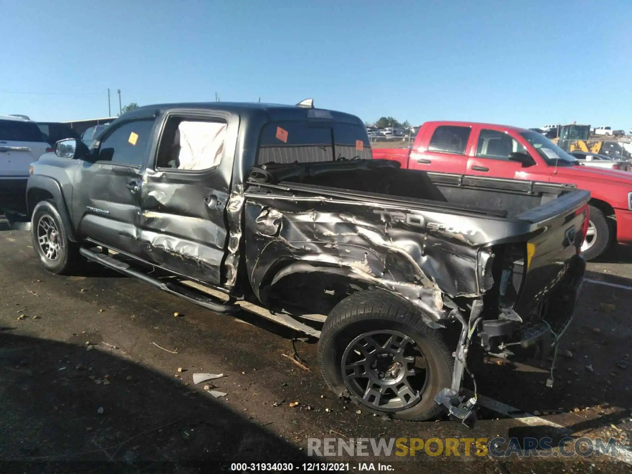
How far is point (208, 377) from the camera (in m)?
3.609
